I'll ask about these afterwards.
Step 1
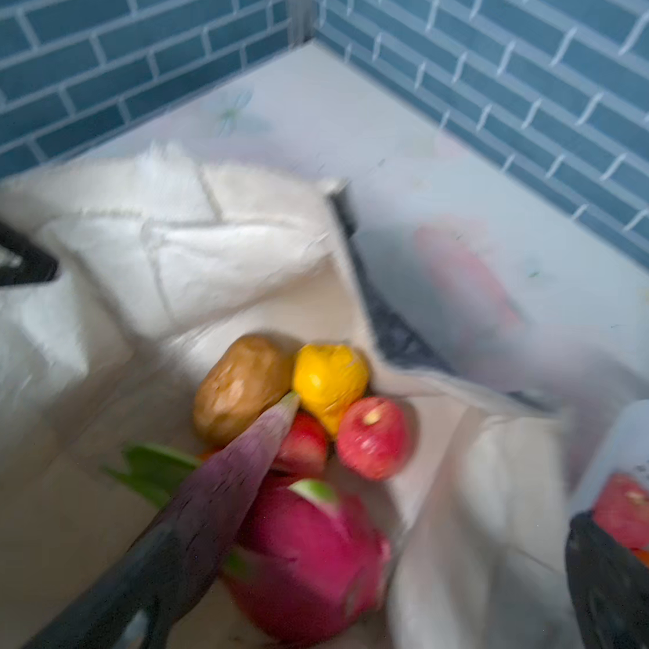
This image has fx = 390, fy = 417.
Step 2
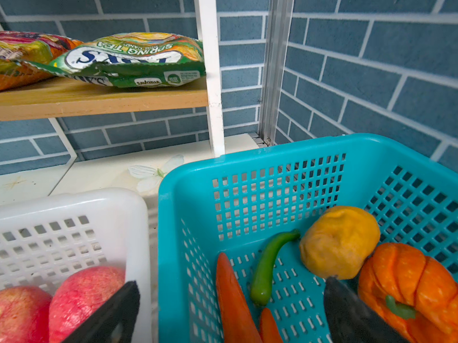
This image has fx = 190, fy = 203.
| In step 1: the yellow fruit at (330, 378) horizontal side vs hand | Left |
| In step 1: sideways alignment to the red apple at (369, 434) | 0.6cm to the right |
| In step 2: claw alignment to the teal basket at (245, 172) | 2.1cm to the right, then 0.0cm up |
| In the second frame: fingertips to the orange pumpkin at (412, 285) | 15.5cm |
